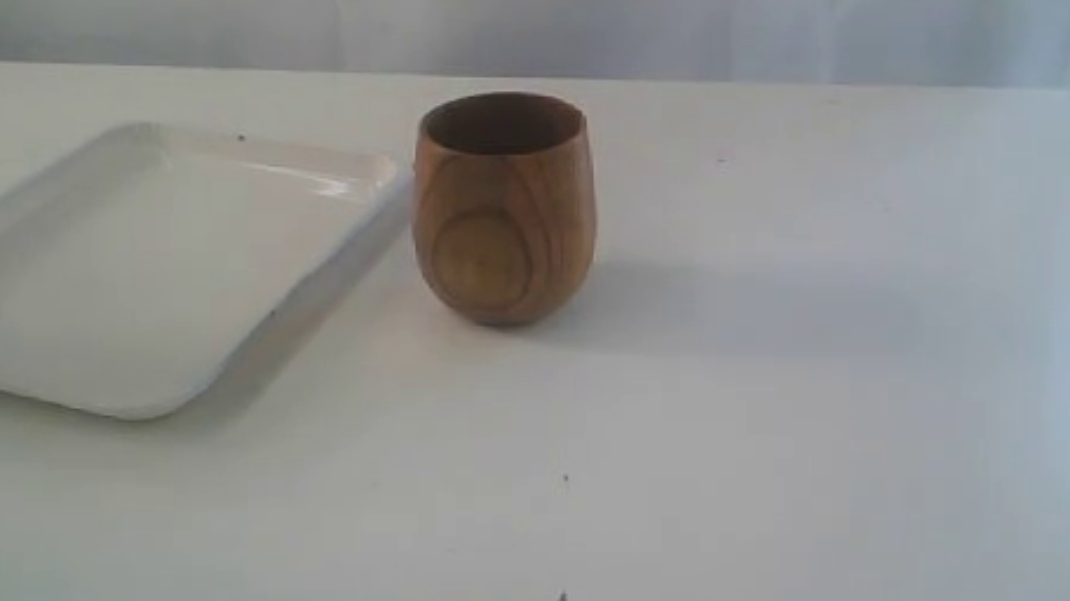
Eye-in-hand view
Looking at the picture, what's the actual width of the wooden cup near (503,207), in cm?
7.1 centimeters.
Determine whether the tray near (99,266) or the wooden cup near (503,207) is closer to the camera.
The wooden cup.
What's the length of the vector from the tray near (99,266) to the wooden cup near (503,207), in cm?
21.0 centimeters.
